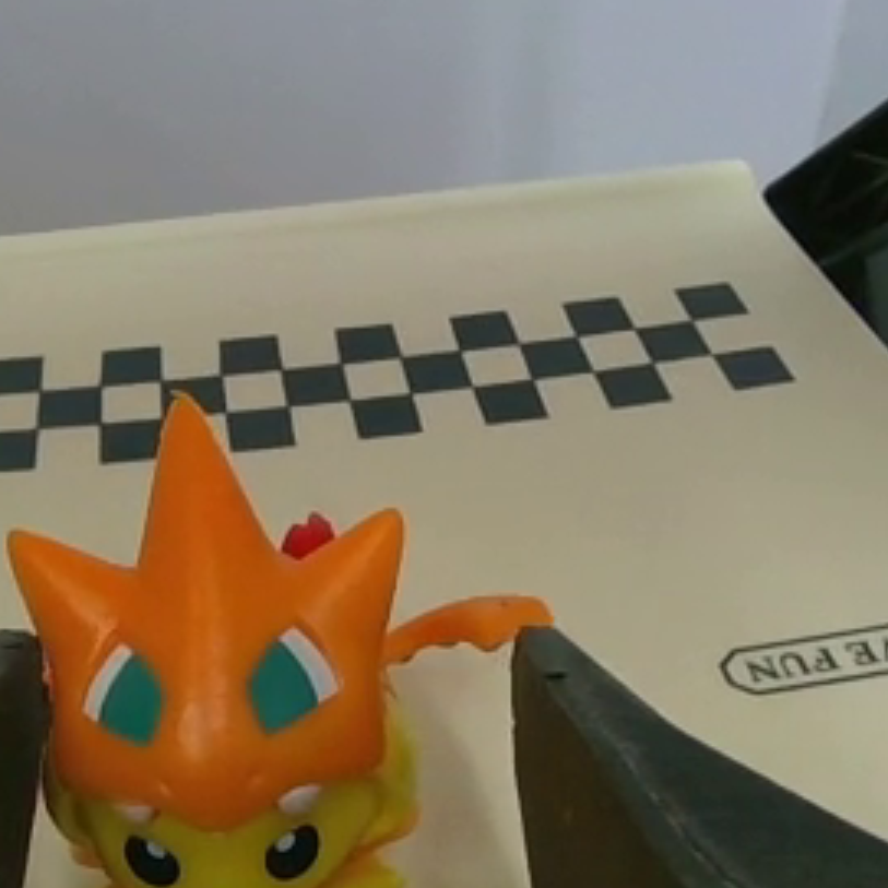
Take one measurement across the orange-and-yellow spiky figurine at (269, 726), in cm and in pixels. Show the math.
Actual size ≈ 4.7 cm
Edges: (26, 608), (415, 798)
Apparent size = sqrt((415 - 26)^2 + (798 - 608)^2) = 433 px
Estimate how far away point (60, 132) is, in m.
0.444
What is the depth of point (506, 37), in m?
0.479
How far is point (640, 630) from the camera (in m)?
0.201
